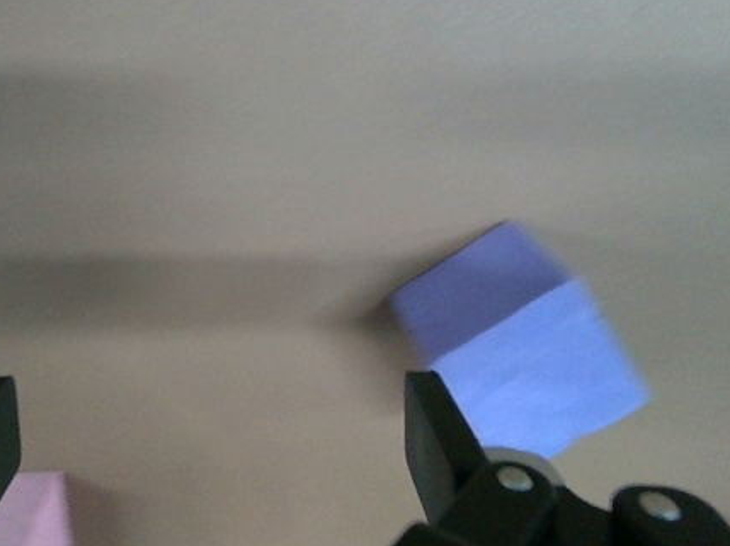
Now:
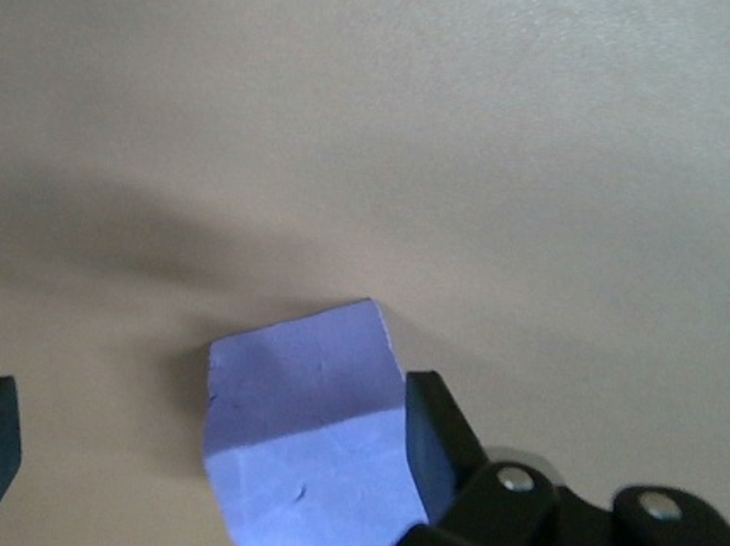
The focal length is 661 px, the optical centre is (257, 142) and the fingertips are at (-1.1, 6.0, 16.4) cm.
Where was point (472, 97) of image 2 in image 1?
[534, 36]
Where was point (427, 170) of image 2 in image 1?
[517, 104]
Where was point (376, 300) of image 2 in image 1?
[512, 218]
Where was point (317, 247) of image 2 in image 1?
[443, 193]
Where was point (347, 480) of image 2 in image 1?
[544, 352]
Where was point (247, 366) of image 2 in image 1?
[427, 300]
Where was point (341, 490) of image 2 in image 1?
[542, 361]
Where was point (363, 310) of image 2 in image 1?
[504, 230]
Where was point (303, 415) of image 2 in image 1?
[492, 315]
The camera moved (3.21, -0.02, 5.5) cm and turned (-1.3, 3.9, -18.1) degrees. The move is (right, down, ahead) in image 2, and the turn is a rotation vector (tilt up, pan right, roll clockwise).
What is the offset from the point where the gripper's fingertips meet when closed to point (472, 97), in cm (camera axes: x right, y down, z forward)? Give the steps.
Match in image 1: (534, 36)
Lens distortion: small, but there's too little parallax to triangulate reliably
Estimated depth ≈ 21.2 cm
Right of the camera = (x - centre x) · depth / focal length = (472 - 257) · 21.2 / 661 = 6.9 cm
Down from the camera = (y - centre y) · depth / focal length = (97 - 142) · 21.2 / 661 = -1.4 cm
From the fingertips = (right, down, depth) - fingertips = (6.9, -1.4, 21.2) - (-1.1, 6.0, 16.4) = (8.0, -7.4, 4.8) cm
Would closing now pinch that exact spot? no
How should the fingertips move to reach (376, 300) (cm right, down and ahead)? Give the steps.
Match in image 1: (512, 218)
Lens distortion: small
With the camera's turn undone = (512, 218) rotated by (1.3, -3.9, 18.1) degrees = (429, 268)
Shift in x = 429 - 376 = 53 px
Pixels from centre = 429 - 257 = 172 px
Depth = (focal length · move right - pixels from centre · move ahead) / shift = (661 · 3.21 - 172 · 5.5) / 53 = (2121.81 - 946) / 53 = 1175.81 / 53 = 22.2 cm
Right of the camera = (x - centre x) · depth / focal length = (376 - 257) · 22.2 / 661 = 4.0 cm
Down from the camera = (y - centre y) · depth / focal length = (300 - 142) · 22.2 / 661 = 5.3 cm
From the fingertips = (right, down, depth) - fingertips = (4.0, 5.3, 22.2) - (-1.1, 6.0, 16.4) = (5.1, -0.7, 5.8) cm
Would closing now pinch that exact spot? no
